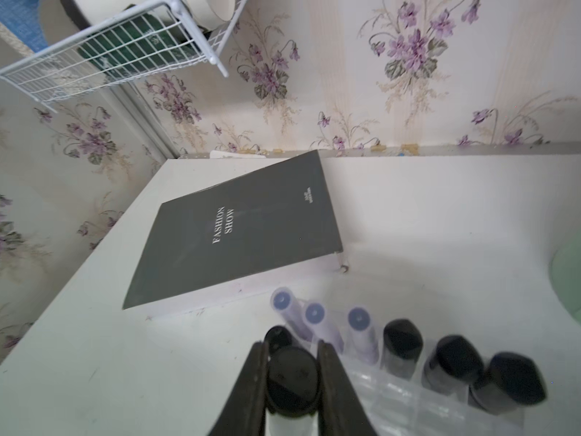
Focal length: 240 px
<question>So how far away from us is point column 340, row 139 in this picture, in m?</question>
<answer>That's 0.427 m.</answer>
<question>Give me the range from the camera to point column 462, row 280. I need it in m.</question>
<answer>The depth is 0.238 m.</answer>
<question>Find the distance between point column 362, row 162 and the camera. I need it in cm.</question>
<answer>It's about 37.2 cm away.</answer>
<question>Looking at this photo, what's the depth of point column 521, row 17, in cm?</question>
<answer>Estimated at 25.4 cm.</answer>
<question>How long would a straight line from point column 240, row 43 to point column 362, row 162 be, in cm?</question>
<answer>About 25.3 cm apart.</answer>
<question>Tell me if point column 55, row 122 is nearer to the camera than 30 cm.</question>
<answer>No.</answer>
